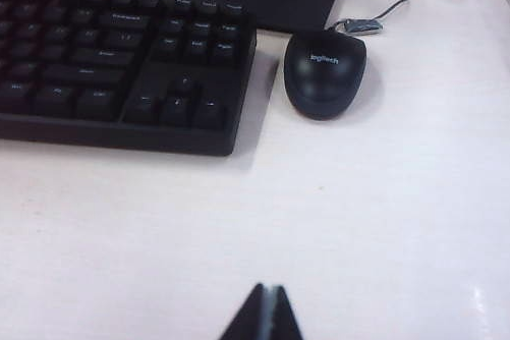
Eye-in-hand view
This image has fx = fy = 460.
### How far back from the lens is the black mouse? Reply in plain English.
Maybe 32.4 centimetres.

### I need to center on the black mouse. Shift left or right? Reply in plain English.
Easy: right.

